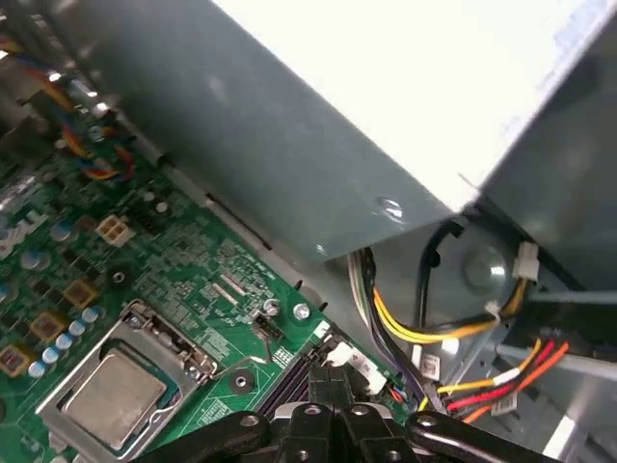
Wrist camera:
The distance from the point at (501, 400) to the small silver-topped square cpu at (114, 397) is 16.5 centimetres.
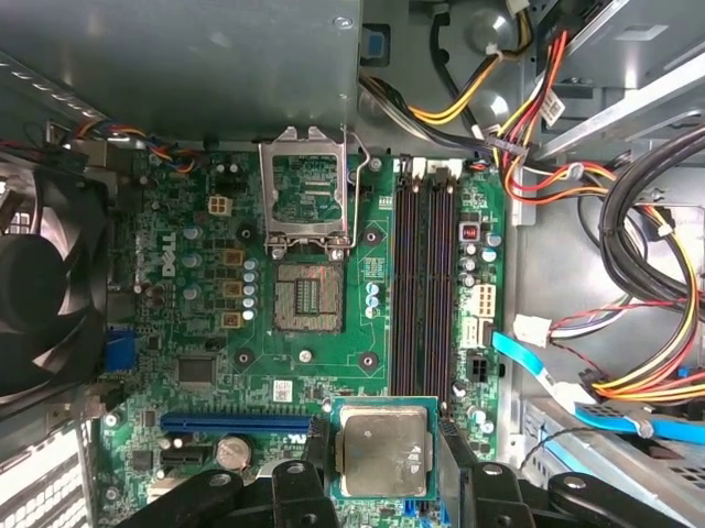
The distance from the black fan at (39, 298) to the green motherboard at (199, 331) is 10.2 centimetres.
